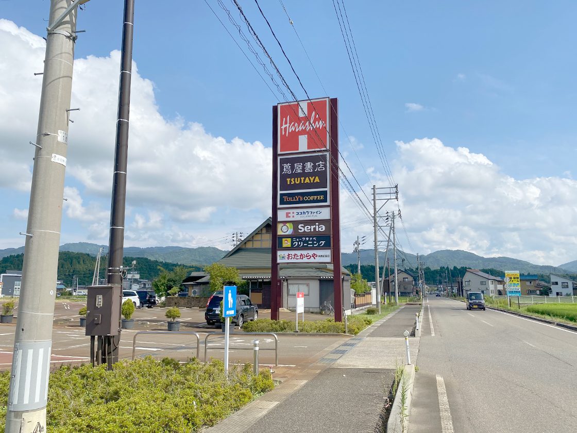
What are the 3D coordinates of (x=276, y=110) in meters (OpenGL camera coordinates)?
(-0.67, 6.17, -23.25)

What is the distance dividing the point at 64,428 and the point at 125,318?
1971 centimetres

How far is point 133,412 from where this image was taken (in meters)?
5.37

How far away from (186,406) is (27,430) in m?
2.31

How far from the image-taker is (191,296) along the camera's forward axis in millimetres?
43156

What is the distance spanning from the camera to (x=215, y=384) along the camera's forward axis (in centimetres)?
694

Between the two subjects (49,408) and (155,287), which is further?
(155,287)

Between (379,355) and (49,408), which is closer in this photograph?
(49,408)

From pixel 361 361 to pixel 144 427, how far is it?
7.94m

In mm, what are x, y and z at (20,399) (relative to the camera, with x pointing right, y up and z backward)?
(-2536, -1731, -3799)

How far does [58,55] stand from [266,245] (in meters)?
35.7

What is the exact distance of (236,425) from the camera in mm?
5770

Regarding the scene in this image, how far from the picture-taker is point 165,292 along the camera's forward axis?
47.7 m

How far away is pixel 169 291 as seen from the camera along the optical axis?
4634 cm

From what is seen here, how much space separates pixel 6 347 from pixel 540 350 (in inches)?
755

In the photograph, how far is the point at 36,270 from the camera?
3.99m

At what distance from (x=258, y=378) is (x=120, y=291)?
10.3 feet

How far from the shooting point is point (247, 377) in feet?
25.9

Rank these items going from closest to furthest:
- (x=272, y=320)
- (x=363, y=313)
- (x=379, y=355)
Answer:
1. (x=379, y=355)
2. (x=272, y=320)
3. (x=363, y=313)

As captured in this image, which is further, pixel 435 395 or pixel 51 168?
pixel 435 395

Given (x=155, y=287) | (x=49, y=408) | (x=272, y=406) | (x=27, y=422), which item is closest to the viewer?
(x=27, y=422)

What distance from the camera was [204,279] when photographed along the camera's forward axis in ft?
131

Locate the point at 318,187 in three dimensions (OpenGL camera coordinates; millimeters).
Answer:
(1622, 1539, -21578)
